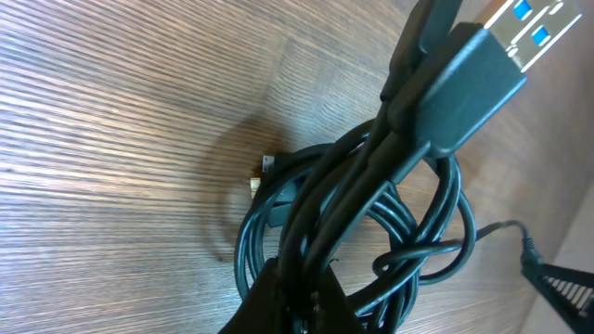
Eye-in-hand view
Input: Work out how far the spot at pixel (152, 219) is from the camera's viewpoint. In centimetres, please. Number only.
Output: 14.4
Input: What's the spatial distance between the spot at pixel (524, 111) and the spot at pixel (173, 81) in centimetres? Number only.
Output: 39.9
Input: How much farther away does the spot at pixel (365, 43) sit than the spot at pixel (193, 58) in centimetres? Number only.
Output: 5.3
